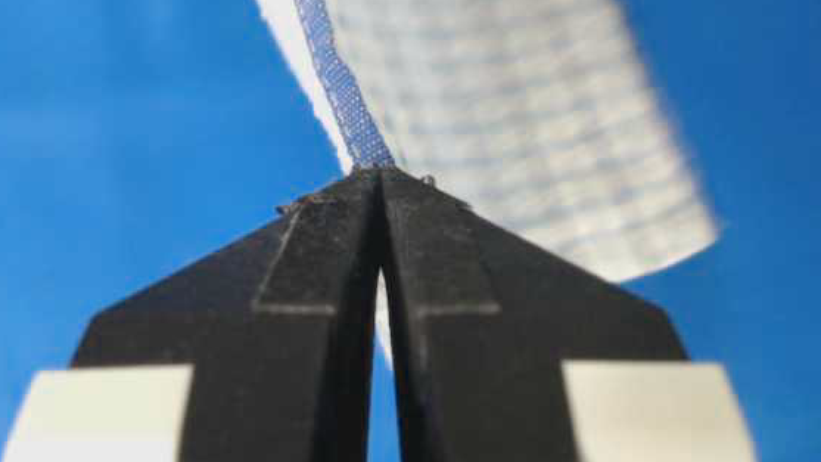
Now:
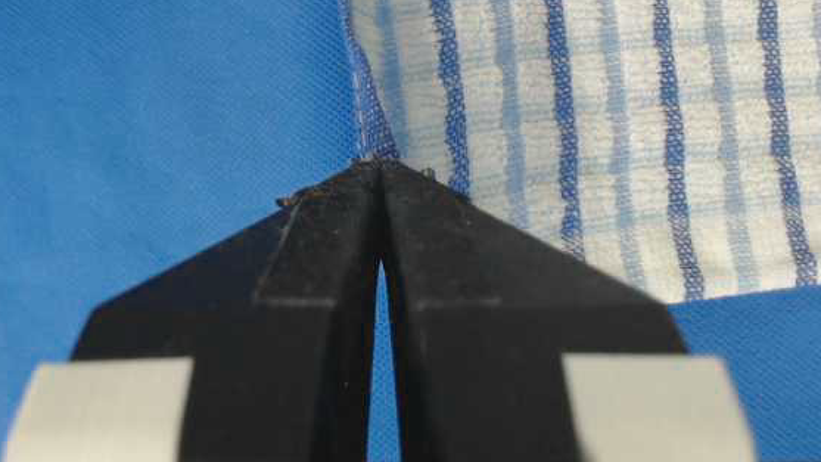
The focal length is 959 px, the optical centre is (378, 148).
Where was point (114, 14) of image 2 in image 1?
out of view
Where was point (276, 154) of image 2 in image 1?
out of view
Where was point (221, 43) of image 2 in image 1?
out of view
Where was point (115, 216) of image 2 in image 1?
out of view
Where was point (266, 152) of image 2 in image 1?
out of view
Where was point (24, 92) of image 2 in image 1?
out of view
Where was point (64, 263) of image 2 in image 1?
out of view
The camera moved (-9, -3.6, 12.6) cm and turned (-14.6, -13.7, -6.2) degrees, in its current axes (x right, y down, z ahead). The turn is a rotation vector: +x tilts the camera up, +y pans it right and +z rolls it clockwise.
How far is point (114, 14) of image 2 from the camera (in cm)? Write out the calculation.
Same point in image 1: out of view, so can't triangulate
Depth ≈ 23.6 cm
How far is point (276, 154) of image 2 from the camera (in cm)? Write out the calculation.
Same point in image 1: out of view, so can't triangulate
Depth ≈ 23.4 cm
